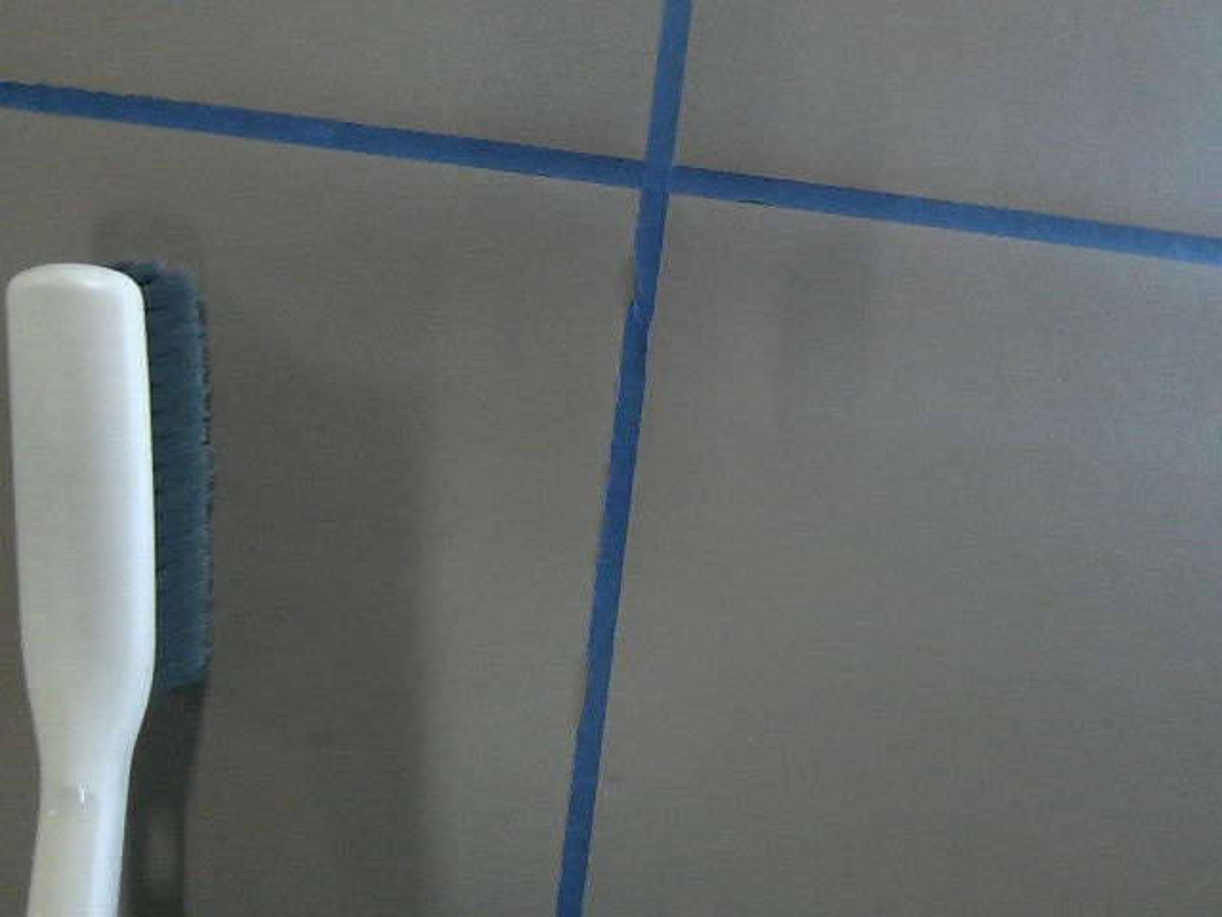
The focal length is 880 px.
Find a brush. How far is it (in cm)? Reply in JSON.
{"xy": [96, 371], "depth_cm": 26.6}
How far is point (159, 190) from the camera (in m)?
0.310
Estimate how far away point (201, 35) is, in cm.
30.6
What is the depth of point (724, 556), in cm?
33.4
